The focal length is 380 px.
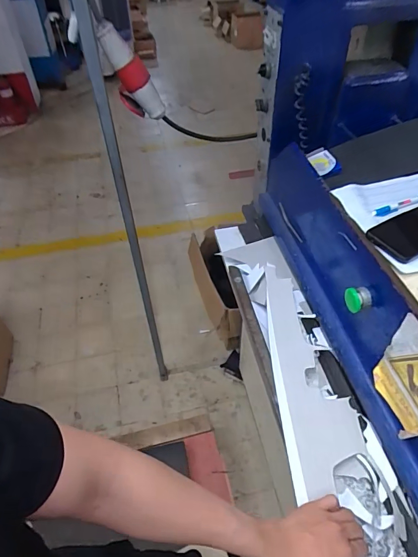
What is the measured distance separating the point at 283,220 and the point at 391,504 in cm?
58.9

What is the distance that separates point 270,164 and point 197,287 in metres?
1.227

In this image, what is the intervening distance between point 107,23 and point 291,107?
0.430 meters

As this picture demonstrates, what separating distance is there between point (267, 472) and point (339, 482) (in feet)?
3.367

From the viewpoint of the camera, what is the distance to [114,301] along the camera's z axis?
2132 millimetres

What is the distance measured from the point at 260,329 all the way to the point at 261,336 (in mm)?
22

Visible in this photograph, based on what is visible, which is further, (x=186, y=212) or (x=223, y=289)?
(x=186, y=212)

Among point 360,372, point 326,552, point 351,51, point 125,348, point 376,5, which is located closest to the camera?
point 326,552

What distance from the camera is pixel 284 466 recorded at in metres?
1.520

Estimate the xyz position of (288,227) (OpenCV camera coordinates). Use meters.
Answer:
(0.183, -0.117, 0.859)

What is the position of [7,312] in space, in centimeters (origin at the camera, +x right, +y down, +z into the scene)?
(-109.4, 18.5, 204.0)

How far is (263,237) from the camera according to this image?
3.236 feet

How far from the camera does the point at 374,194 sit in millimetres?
657

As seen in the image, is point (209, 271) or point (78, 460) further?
point (209, 271)

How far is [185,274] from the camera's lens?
2.175 meters

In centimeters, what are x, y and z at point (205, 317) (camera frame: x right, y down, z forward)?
(-1.8, 20.9, 201.1)

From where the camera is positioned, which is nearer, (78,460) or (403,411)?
(78,460)

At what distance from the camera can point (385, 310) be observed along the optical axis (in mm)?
589

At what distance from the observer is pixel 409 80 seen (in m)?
0.845

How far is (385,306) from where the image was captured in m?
0.587

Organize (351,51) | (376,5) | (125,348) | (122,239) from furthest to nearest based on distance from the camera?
(122,239) → (125,348) → (351,51) → (376,5)

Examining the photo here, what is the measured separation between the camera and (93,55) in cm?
80.9

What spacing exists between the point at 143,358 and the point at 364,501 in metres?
1.478
